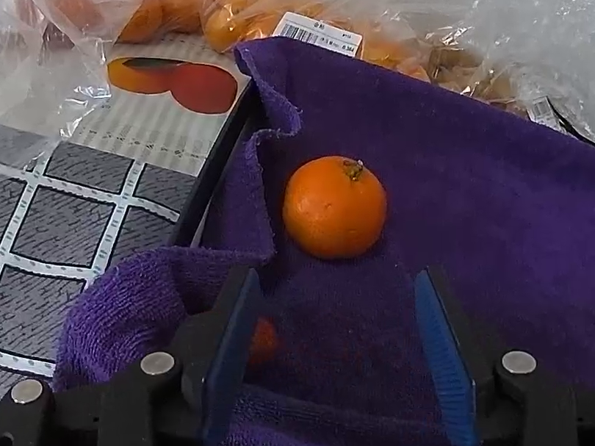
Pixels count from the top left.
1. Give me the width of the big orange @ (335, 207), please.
4.1 cm.
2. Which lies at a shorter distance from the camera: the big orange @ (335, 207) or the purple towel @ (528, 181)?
The big orange.
